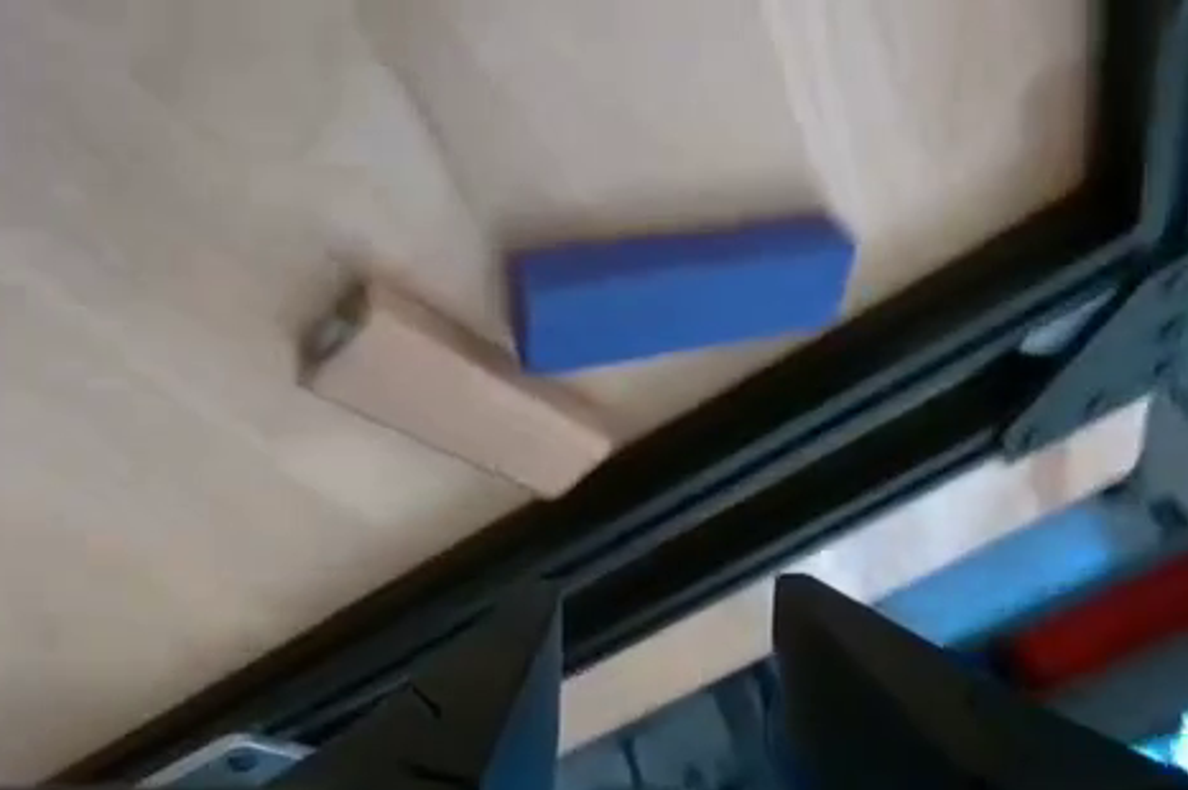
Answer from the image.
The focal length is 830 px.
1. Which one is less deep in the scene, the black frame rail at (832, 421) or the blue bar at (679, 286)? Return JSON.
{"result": "blue bar"}
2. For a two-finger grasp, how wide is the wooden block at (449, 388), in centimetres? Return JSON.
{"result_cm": 2.9}
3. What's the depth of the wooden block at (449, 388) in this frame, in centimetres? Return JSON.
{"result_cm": 18.2}
